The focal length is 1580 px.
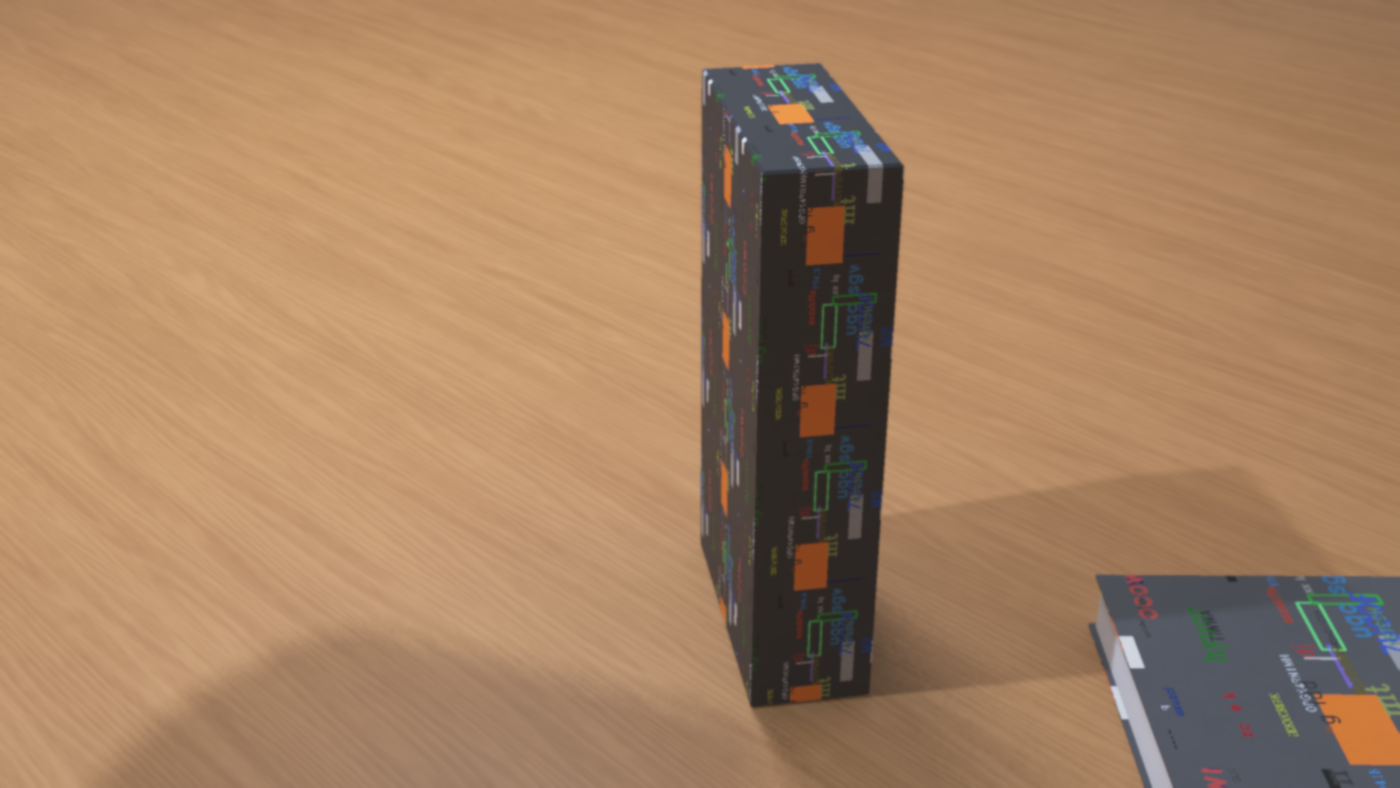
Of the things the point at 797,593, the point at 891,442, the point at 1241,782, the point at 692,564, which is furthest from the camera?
the point at 891,442

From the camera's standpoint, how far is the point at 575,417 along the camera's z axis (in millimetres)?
644

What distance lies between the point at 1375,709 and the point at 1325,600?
0.053 meters

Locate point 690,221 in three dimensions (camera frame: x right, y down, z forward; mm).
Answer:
(-5, -90, 828)

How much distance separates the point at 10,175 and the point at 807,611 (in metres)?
0.619

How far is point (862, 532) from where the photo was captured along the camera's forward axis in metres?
0.459

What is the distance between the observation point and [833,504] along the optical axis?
0.453m

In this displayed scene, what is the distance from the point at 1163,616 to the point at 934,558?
89mm

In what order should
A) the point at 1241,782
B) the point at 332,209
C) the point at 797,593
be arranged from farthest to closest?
the point at 332,209, the point at 797,593, the point at 1241,782

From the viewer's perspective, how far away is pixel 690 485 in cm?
59.8

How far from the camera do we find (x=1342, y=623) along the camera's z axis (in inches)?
19.24

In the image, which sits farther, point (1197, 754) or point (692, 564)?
point (692, 564)

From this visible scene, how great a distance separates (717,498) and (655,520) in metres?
0.066

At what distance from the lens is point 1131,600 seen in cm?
49.9

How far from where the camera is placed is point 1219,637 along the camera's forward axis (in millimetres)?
482

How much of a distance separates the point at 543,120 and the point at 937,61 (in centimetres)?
28.8

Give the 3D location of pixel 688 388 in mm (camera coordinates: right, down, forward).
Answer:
(-5, -2, 666)

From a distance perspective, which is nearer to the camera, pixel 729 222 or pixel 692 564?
pixel 729 222

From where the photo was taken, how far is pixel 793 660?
0.478 m

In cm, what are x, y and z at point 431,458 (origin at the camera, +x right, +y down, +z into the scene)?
(-10.4, 2.5, 61.5)

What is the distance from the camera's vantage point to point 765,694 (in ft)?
1.582

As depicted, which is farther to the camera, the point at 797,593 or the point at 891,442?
the point at 891,442

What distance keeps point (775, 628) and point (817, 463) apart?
5.7cm
